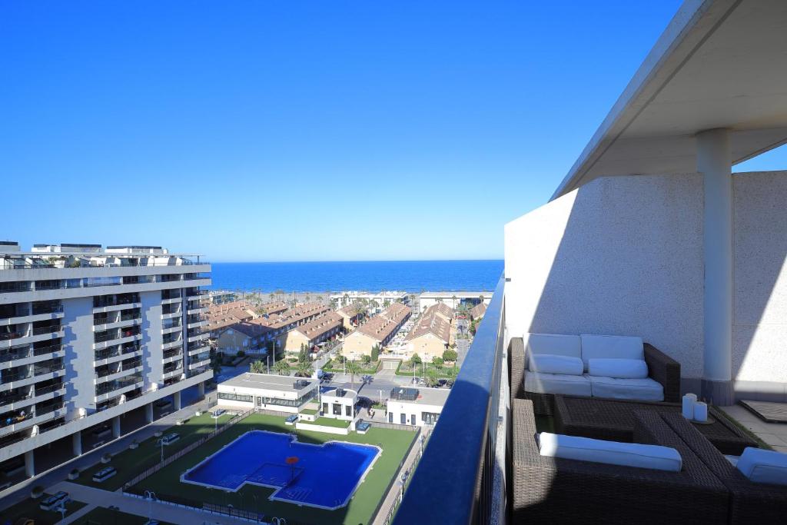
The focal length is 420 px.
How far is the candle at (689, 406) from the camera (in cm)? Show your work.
Edge pixels: (691, 393), (686, 419)
Real size ≈ 21.9 cm
Size in the image = √((691 - 686)² + (419 - 393)²) = 26 px
Depth = focal length · real size / size in the image = 420 · 21.9 / 26 = 353.8 cm
